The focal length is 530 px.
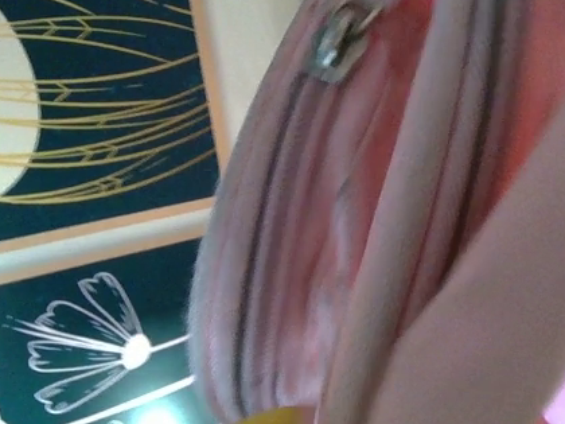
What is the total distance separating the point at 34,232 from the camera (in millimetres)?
561

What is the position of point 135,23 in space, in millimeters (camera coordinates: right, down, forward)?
(-146, -189, 558)

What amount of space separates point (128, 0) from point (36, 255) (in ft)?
0.890

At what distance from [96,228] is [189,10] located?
0.811 feet

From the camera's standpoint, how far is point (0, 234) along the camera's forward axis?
55.1cm

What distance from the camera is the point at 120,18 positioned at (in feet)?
1.814

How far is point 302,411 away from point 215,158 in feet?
1.766

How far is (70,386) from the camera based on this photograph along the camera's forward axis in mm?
598

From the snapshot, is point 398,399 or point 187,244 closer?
point 398,399

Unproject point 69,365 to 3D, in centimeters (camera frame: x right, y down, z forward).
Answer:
(-23.0, 16.7, 59.3)

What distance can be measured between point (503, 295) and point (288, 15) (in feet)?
1.906

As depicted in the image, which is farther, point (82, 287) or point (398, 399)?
point (82, 287)

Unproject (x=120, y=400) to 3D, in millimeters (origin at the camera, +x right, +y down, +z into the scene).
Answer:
(-184, 216, 619)

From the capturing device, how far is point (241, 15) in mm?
587

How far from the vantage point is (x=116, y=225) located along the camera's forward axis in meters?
0.587

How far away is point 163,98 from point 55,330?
270 millimetres

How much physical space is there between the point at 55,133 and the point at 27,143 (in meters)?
0.027

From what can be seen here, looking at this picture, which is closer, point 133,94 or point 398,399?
point 398,399

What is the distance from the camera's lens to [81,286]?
58.5 centimetres

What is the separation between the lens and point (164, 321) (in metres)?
0.623

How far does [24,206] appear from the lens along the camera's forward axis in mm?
554
